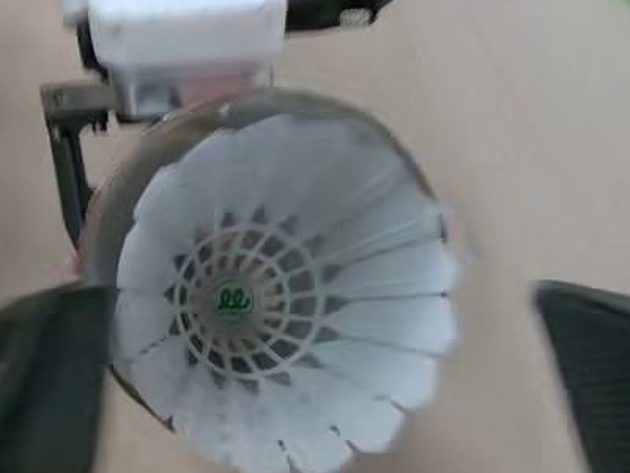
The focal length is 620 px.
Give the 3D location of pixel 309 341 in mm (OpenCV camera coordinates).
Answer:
(-1, 21, 123)

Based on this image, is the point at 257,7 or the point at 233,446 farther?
the point at 257,7

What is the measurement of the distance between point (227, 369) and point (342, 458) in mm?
27

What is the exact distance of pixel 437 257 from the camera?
11.3 cm

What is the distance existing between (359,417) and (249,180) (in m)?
0.047

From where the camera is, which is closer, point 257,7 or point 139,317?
point 139,317

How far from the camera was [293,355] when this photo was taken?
0.403 feet

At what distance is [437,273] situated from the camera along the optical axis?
11.2cm

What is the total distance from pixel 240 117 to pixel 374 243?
0.035m

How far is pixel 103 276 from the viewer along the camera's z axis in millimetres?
100

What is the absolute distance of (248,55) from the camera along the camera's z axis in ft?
0.481

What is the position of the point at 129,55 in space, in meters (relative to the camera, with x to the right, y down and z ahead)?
(-0.042, -0.041, 0.137)

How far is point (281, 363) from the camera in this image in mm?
122

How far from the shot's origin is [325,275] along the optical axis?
0.121 m

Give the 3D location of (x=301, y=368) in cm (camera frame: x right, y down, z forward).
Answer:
(-0.3, 2.6, 12.1)

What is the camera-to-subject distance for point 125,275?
99 millimetres

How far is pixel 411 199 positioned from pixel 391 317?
2.2 centimetres

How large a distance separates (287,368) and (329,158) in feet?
0.137

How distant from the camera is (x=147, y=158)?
0.328 ft

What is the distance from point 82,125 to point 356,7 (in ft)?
0.312
